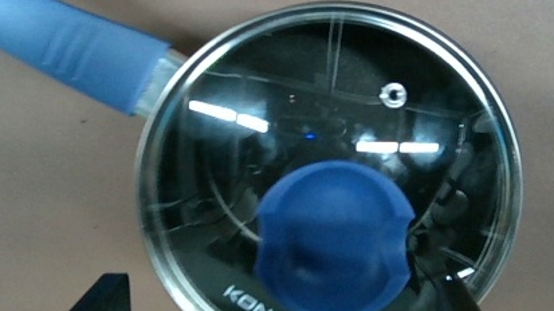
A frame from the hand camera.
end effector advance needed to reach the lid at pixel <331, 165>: 2.3 cm
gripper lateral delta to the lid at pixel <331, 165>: right 1.6 cm
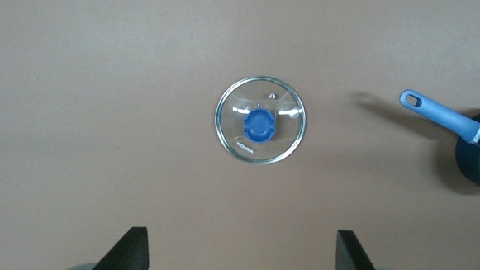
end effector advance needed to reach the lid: 40.8 cm
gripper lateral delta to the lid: right 0.7 cm
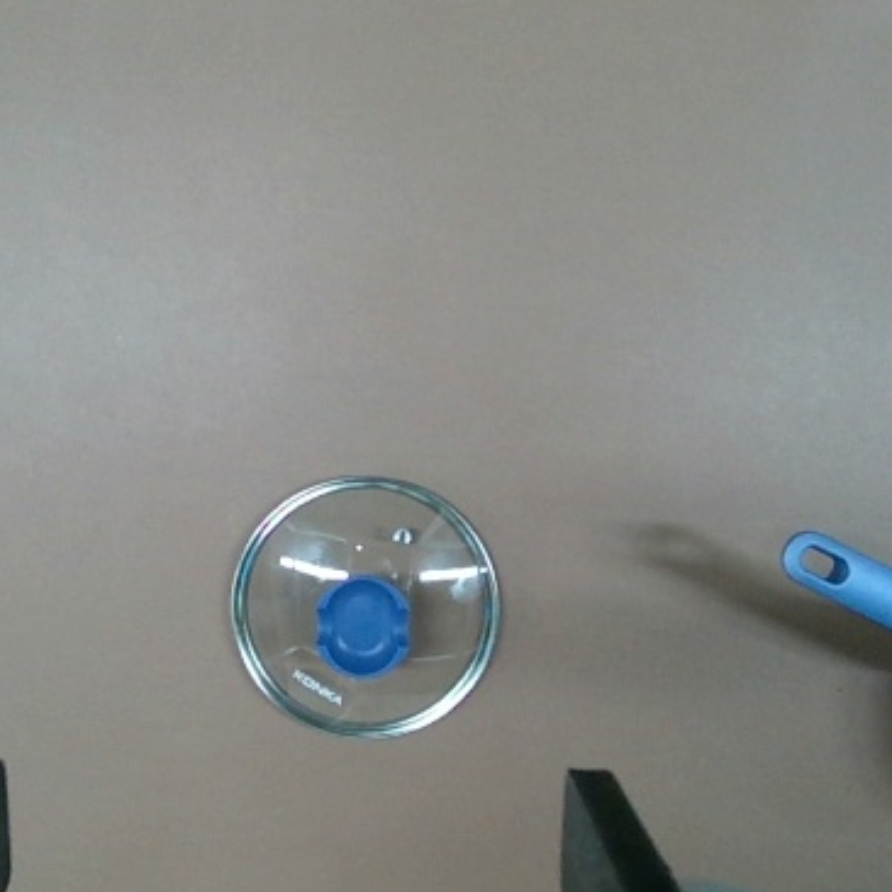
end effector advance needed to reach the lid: 39.7 cm
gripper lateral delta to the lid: right 2.0 cm
